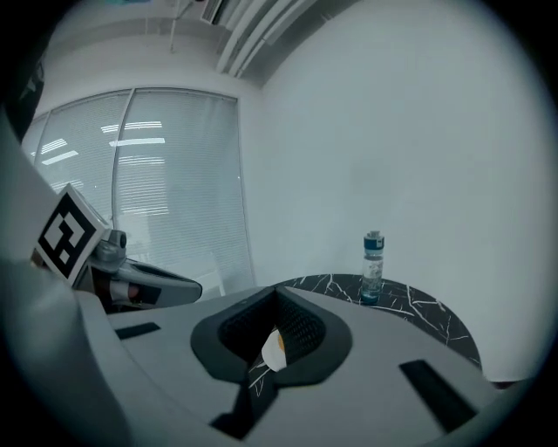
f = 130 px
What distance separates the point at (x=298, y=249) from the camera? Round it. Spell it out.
eighty-nine centimetres

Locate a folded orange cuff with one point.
not found

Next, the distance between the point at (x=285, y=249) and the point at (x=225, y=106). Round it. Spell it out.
one hundred fifty-four centimetres

